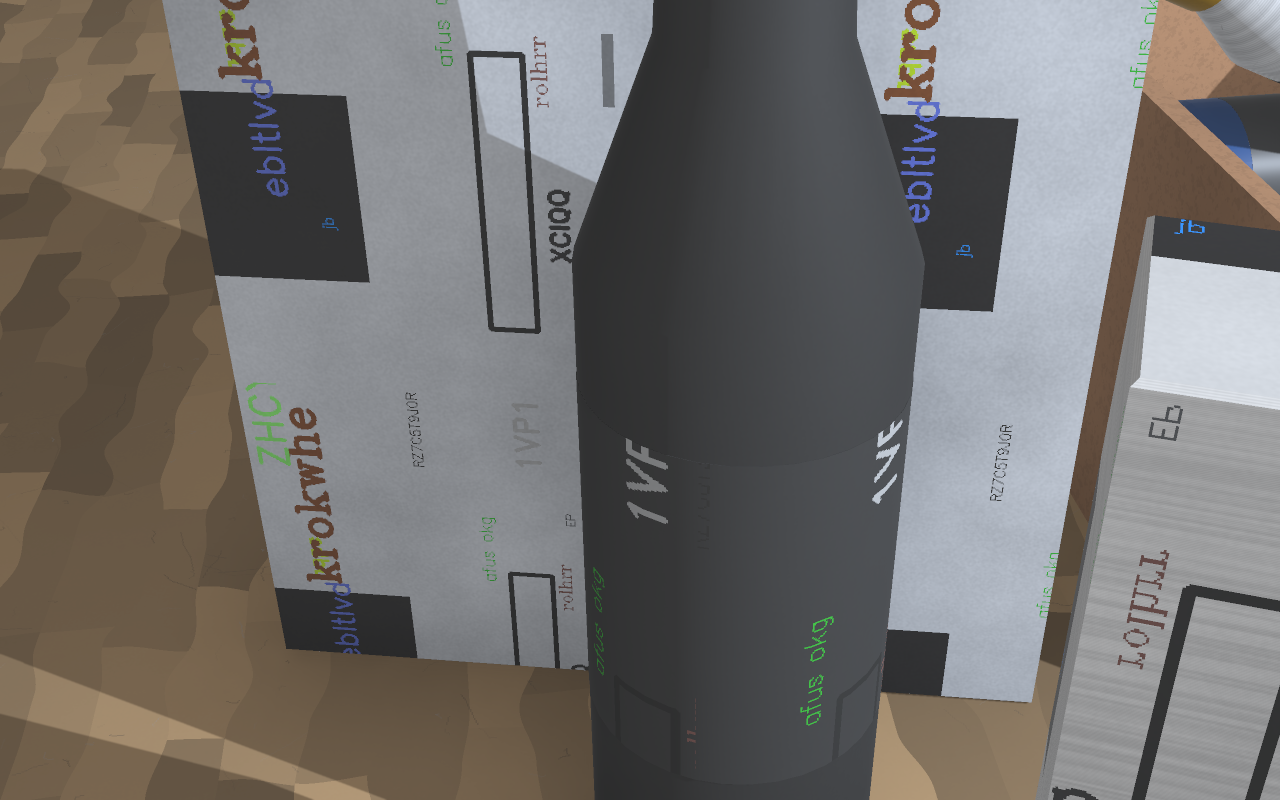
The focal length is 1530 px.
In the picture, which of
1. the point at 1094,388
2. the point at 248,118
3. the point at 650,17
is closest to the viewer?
the point at 650,17

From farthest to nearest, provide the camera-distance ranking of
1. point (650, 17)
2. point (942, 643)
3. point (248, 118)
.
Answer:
point (942, 643) → point (248, 118) → point (650, 17)

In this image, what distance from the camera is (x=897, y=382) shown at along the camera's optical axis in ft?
0.84

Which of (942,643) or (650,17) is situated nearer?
(650,17)

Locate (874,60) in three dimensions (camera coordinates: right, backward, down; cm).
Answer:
(4.3, -27.9, -6.2)

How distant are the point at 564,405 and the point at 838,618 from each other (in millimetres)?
85

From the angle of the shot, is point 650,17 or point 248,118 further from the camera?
point 248,118

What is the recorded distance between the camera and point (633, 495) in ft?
0.86

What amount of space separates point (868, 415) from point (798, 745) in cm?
7.2

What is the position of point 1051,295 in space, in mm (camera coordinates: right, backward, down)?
(81, -302, -21)

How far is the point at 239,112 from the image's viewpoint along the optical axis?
0.30 metres

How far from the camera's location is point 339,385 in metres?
0.33

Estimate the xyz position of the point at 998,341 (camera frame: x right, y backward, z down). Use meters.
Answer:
(0.072, -0.309, -0.012)

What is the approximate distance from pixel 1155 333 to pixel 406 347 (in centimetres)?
19.8

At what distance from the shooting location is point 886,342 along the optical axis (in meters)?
0.25

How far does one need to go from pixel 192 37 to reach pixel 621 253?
0.349ft

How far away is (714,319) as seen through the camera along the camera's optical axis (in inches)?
9.31

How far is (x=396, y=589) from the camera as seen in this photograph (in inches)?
14.39

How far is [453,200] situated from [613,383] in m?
0.07

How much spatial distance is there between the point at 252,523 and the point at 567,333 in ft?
0.48

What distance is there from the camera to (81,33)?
744 millimetres

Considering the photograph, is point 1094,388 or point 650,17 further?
point 1094,388

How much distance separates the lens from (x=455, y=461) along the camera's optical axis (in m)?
0.34
